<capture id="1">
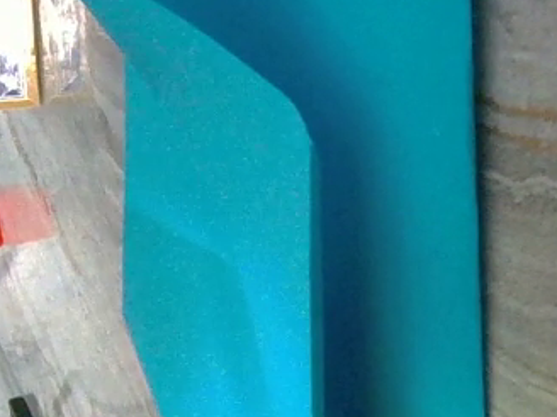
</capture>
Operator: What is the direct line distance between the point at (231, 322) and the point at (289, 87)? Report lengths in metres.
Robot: 0.050
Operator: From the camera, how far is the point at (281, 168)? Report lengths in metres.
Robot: 0.087
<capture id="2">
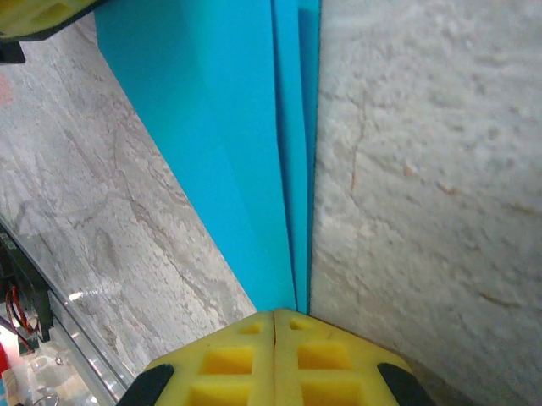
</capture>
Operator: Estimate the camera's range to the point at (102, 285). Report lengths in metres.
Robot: 0.191
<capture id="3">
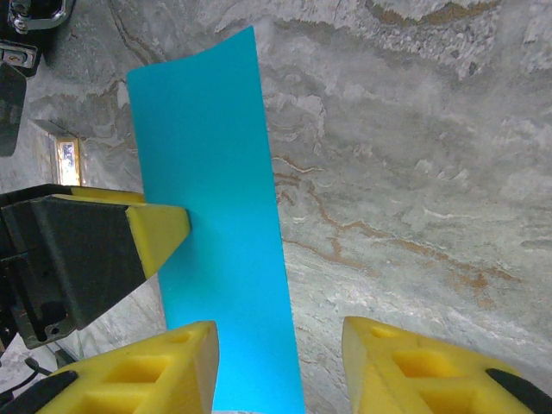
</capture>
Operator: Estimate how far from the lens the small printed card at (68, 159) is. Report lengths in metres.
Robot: 0.312
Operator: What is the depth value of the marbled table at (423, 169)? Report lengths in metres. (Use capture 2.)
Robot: 0.060
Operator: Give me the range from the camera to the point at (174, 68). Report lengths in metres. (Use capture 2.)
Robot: 0.101
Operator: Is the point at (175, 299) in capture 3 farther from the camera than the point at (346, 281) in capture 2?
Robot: Yes
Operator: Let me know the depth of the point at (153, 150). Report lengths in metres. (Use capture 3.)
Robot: 0.197
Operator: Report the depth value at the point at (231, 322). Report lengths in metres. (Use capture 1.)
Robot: 0.116
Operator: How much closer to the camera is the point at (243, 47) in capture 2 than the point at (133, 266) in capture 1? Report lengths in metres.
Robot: 0.074
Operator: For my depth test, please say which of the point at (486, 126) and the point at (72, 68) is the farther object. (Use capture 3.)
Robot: point at (72, 68)
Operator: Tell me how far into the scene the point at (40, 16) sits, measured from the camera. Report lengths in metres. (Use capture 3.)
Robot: 0.265
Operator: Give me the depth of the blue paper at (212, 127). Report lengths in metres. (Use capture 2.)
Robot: 0.094
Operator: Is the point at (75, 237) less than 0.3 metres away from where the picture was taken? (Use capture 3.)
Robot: Yes
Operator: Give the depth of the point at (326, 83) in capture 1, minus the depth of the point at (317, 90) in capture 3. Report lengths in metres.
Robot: -0.055
